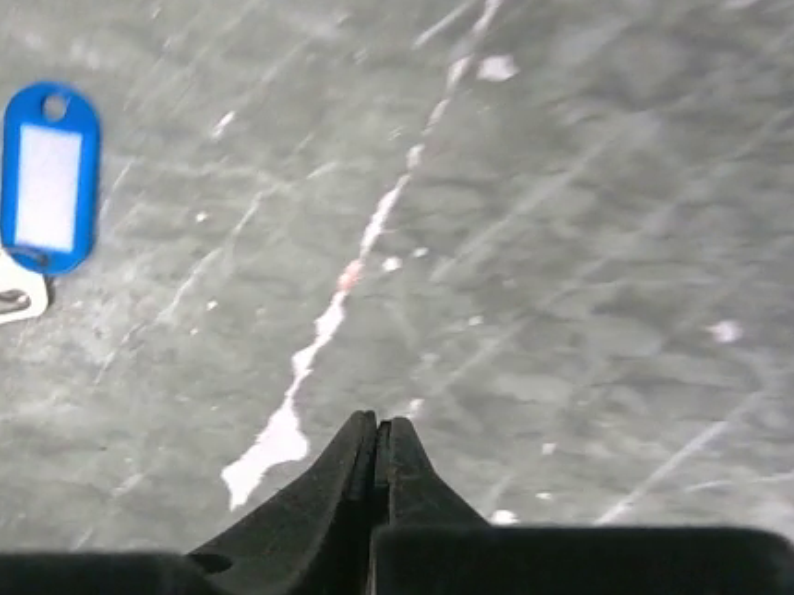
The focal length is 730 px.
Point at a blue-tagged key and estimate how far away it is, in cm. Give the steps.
Position in the image: (52, 124)
Edge pixels: (44, 274), (54, 84)
Span in pixels = √((54 - 44)² + (274 - 84)²) = 190 px
Real span ≈ 4.9 cm
Depth = focal length × real span / span in pixels = 730 × 4.9 / 190 = 18.8 cm
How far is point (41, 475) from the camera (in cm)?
21.6
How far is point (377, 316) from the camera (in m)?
0.214
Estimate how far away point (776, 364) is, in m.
0.241
